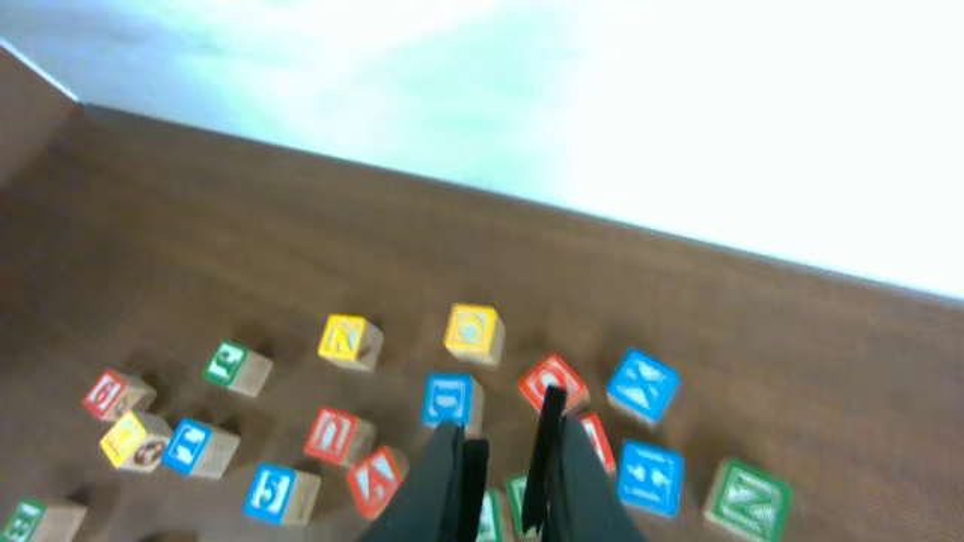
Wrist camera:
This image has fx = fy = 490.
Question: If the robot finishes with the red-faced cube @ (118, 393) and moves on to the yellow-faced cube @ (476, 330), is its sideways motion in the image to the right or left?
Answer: right

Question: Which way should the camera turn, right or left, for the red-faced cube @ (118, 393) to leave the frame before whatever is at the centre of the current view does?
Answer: right

